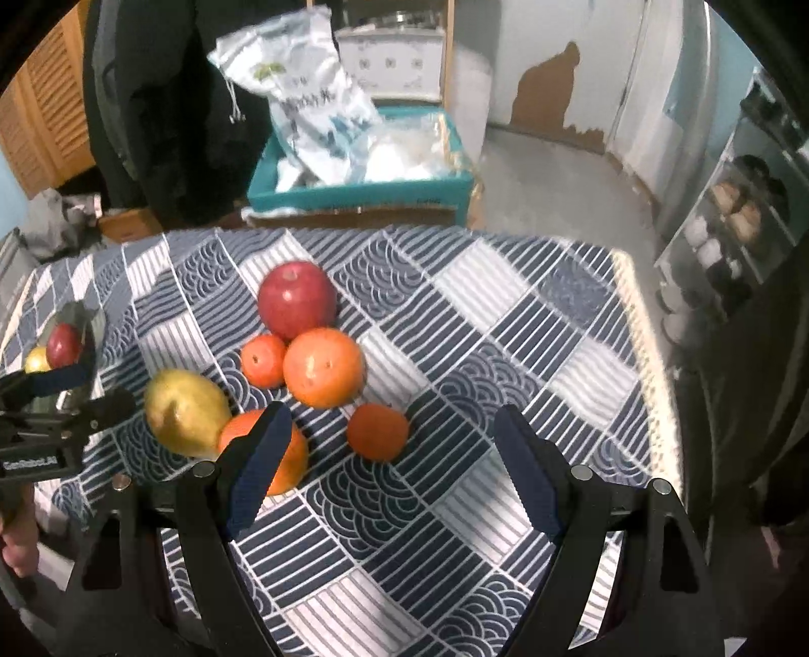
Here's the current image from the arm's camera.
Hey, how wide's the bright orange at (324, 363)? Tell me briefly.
0.062 m
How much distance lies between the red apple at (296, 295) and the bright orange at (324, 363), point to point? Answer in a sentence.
They're about 0.060 m apart.
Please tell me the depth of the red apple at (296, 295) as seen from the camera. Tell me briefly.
Estimated at 0.237 m.
